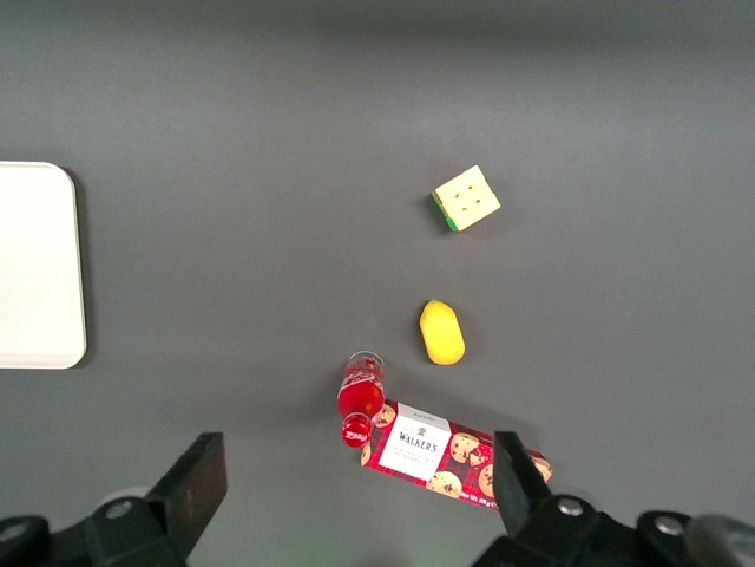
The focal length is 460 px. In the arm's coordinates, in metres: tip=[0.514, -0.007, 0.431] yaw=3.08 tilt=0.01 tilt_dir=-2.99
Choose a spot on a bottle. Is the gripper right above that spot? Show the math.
Bottle: pixel (360, 395)
Going straight down, the gripper lands at: (374, 281)
Offset right in the picture ≈ -0.016 m
Offset up in the picture ≈ -0.105 m
Picture right, in the arm's axes = (cos(yaw), sin(yaw)) = (cos(3.08), sin(3.08)) = (-0.998, 0.062)
Picture up, in the arm's axes = (-sin(yaw), cos(yaw)) = (-0.062, -0.998)
Move = offset right × picture right + offset up × picture up = -0.016 × (-0.998, 0.062) + (-0.105) × (-0.062, -0.998) = (0.022, 0.104) m
Target = tip + move = (0.514, -0.007) + (0.022, 0.104) = (0.536, 0.097) m
Length of the move = √(0.022² + 0.104²) = 0.106 m
Lined up (within 0.02 m)? 0.106 ≥ 0.02, so no
